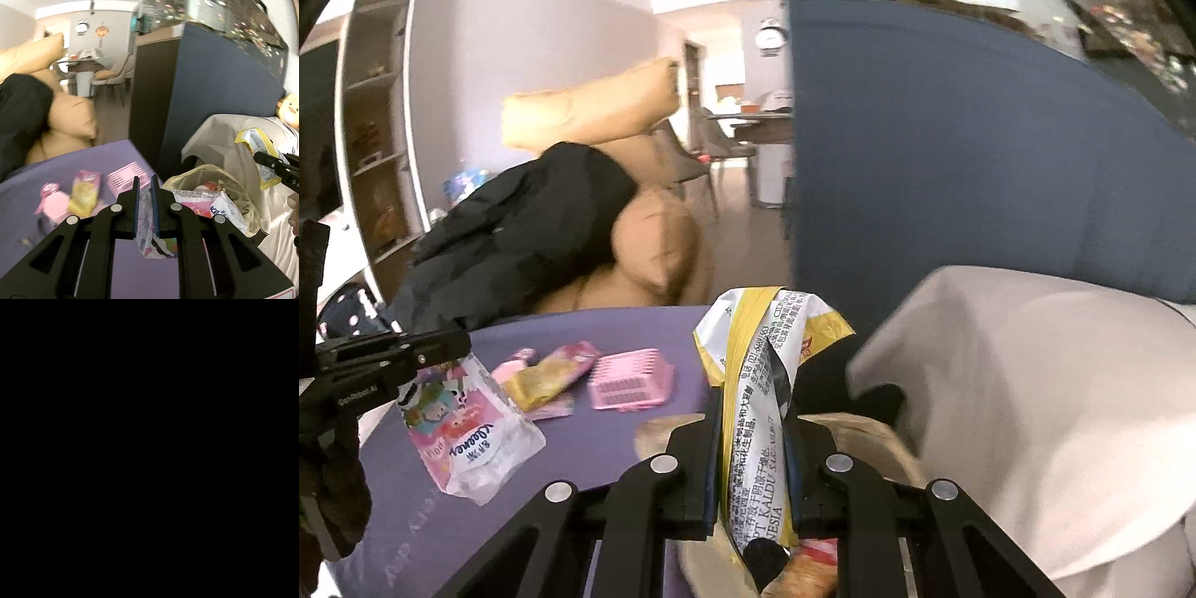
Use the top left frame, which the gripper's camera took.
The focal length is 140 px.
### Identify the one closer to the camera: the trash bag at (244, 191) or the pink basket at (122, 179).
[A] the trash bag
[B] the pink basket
B

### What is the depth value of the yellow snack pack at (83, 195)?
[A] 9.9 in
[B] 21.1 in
A

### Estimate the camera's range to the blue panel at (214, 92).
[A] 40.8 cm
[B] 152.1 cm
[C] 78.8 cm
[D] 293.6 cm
A

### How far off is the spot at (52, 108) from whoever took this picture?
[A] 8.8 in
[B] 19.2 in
B

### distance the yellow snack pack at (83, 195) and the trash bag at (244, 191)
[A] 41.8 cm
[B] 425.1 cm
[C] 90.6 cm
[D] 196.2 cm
A

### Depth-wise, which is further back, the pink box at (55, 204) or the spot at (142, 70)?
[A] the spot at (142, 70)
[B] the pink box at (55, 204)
A

